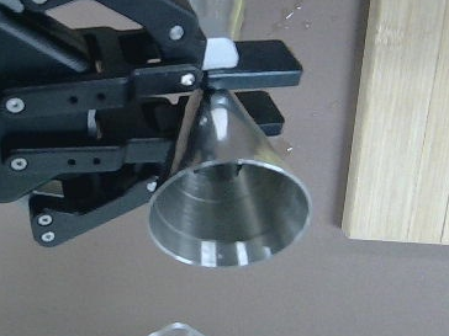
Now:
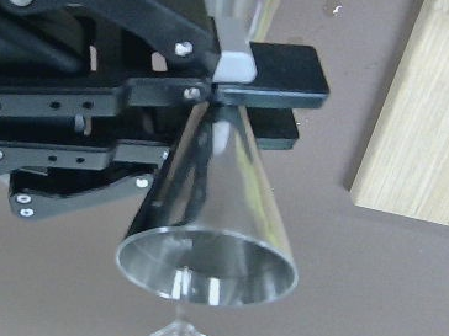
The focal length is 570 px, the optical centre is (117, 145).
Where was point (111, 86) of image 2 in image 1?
[120, 76]
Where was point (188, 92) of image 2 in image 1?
[184, 78]
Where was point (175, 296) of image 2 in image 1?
[204, 263]
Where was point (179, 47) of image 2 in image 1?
[172, 31]
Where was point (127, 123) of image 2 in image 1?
[134, 126]
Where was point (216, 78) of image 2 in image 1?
[205, 65]
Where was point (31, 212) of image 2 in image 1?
[52, 235]
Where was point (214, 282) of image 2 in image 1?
[239, 245]
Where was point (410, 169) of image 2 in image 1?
[391, 193]
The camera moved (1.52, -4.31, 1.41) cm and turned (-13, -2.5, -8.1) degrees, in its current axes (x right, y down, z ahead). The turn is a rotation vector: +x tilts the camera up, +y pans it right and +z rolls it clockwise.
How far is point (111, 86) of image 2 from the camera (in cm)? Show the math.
In image 1: (120, 76)
Lens distortion: small
With the camera's turn undone = (120, 76) rotated by (13, 2.5, 8.1) degrees = (166, -58)
Disparity in y = -58 − 86 = -144 px
Pixels from centre = -58 − 145 = -203 px
Depth = (focal length × move down − pixels from centre × move ahead) / disparity = (570 × (-4.31) − (-203) × 1.41) / (-144) = (-2456.7 − (-286.23)) / (-144) = -2170.47 / (-144) = 15.1 cm
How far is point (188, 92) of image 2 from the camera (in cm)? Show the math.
In image 1: (184, 78)
Lens distortion: small
With the camera's turn undone = (184, 78) rotated by (13, 2.5, 8.1) degrees = (232, -47)
Disparity in y = -47 − 92 = -139 px
Pixels from centre = -47 − 145 = -192 px
Depth = (focal length × move down − pixels from centre × move ahead) / disparity = (570 × (-4.31) − (-192) × 1.41) / (-139) = (-2456.7 − (-270.72)) / (-139) = -2185.98 / (-139) = 15.7 cm
